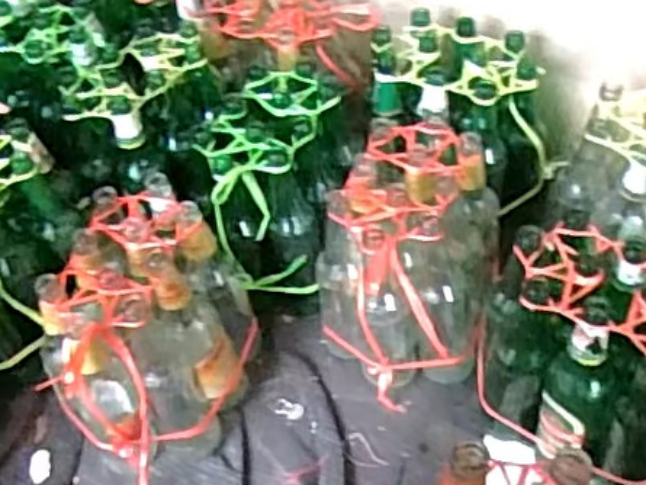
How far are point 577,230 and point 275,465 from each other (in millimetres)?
472

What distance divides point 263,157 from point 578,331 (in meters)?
0.425

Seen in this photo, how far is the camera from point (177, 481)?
1.009m

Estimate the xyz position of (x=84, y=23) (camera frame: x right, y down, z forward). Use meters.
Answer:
(-0.352, -0.323, 1.219)

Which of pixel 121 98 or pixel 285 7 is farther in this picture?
pixel 285 7

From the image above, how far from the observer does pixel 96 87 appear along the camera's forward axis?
43.88 inches

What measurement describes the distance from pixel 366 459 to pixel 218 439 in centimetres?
18.6

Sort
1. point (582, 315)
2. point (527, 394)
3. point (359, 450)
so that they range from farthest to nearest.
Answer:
point (359, 450) > point (527, 394) > point (582, 315)

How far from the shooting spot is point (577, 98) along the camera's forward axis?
1.182 meters

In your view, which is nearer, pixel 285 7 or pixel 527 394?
pixel 527 394

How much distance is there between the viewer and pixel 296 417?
1.064 metres

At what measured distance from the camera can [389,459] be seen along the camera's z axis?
1021 mm

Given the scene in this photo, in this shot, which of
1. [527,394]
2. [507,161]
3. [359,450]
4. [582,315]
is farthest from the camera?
[507,161]

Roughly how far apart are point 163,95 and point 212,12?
197 mm

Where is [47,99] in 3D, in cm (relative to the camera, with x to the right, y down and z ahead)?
(-41.1, -21.3, 122.8)

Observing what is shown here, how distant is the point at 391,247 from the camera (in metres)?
0.911

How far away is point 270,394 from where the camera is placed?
42.78 inches

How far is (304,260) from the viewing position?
1.083m

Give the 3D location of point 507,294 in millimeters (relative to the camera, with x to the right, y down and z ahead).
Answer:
(207, 58, 927)

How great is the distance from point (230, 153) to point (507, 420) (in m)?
0.463

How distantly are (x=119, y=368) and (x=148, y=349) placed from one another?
39mm

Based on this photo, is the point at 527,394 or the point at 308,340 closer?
the point at 527,394

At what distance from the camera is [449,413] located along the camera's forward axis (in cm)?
106.2
